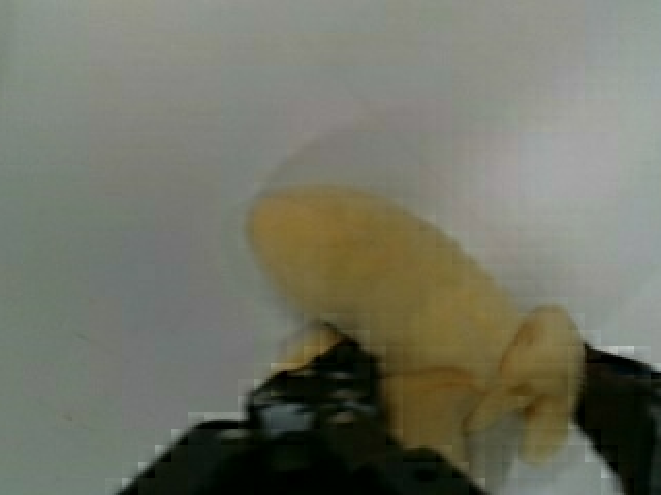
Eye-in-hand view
Q: Find the distance between the spot at pixel (7, 380) and the camera.
A: 0.168 meters.
Q: Say whether the spot at pixel (199, 460) sits closer to the lens than the spot at pixel (637, 151) does. Answer yes or no.
A: Yes.
Q: Give the depth of the spot at pixel (120, 244) relative to the camera.
A: 0.167 meters.
Q: The spot at pixel (432, 440) and the spot at pixel (550, 135): distance?
A: 0.083 meters.
Q: How much distance separates the camera from the spot at pixel (432, 440)?
A: 0.146 meters.
Q: Could you estimate how far the spot at pixel (641, 50) is from the camera?
A: 0.164 meters.
